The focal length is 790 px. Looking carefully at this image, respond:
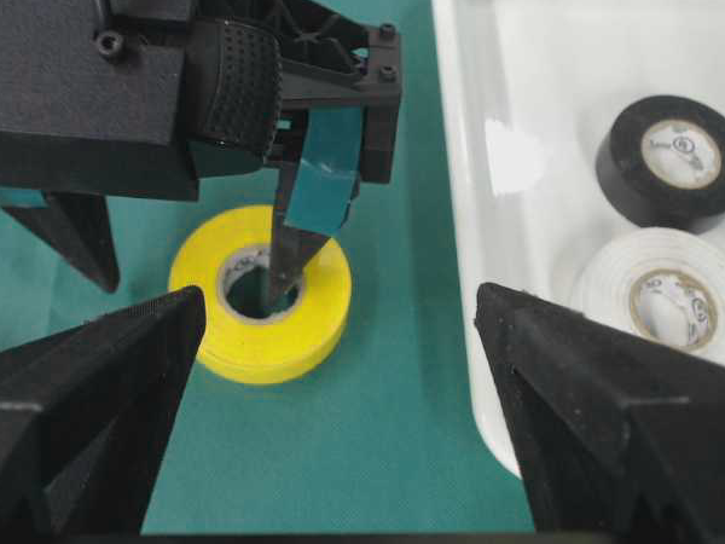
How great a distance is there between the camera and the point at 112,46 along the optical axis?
17.5 centimetres

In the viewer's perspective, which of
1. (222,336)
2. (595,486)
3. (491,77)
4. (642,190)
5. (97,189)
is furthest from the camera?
(491,77)

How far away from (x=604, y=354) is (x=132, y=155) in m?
0.12

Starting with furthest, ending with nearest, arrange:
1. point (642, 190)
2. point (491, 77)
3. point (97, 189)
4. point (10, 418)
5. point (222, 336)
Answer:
point (491, 77)
point (642, 190)
point (222, 336)
point (97, 189)
point (10, 418)

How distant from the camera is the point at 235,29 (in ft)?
0.61

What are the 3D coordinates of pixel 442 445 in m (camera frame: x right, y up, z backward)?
(0.031, -0.067, -0.305)

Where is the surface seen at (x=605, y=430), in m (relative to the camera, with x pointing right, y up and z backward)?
(0.031, -0.020, -0.099)

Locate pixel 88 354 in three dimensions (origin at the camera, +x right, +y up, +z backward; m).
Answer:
(-0.038, -0.012, -0.109)

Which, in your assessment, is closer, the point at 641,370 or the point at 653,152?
the point at 641,370

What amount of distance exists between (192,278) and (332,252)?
0.06m

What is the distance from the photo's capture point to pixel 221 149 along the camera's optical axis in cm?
19.0

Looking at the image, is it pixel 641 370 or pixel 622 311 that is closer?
pixel 641 370

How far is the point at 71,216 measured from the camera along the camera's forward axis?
25.1 cm

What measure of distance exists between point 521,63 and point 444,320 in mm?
147

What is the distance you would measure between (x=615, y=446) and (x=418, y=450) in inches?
8.35

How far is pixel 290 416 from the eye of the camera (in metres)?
0.30

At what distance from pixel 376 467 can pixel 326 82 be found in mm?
151

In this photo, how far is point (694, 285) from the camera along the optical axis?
327mm

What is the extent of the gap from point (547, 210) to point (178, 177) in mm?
209

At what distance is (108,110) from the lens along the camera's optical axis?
0.574 ft

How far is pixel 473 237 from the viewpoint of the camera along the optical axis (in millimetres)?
302

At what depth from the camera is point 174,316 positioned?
5.49 inches

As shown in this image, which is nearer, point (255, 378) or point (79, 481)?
point (79, 481)
